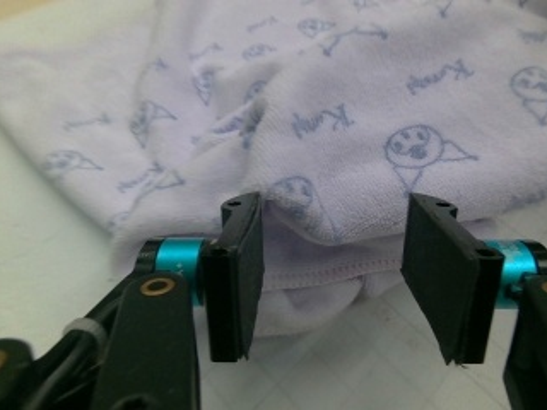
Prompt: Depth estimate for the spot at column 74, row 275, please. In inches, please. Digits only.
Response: 7

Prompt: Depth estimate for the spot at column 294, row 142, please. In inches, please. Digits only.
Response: 5

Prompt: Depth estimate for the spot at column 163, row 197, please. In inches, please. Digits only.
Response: 5

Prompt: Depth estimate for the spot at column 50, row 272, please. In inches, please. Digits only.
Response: 7

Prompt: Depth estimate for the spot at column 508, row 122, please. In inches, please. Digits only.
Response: 5

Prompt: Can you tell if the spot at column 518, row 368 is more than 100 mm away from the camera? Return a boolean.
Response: False

